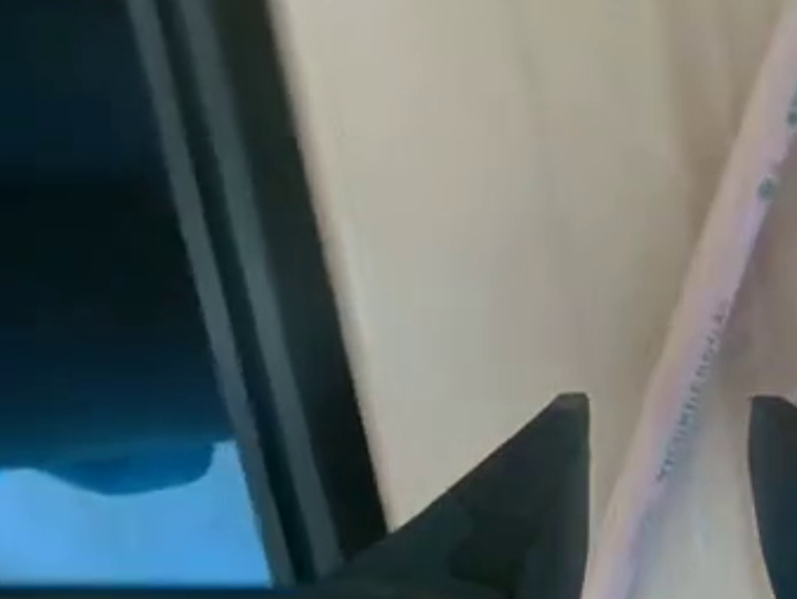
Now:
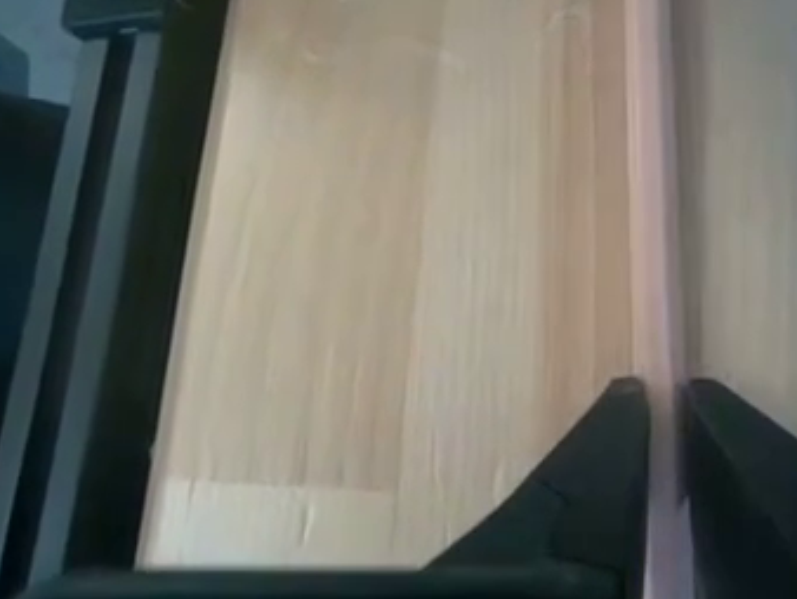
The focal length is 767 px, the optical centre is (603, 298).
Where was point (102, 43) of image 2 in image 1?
out of view
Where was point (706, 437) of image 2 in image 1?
on the gripper
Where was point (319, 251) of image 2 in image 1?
out of view
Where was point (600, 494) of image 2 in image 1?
on the gripper
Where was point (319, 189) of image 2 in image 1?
out of view
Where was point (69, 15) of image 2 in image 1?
out of view
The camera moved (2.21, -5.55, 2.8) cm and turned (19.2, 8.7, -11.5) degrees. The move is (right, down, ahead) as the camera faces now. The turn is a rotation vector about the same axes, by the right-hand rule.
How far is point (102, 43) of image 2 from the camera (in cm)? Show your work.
Same point in image 1: out of view, so can't triangulate
Depth ≈ 12.4 cm
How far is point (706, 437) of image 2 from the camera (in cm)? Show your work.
Same point in image 1: it moves with the camera, so can't triangulate
Depth ≈ 8.8 cm
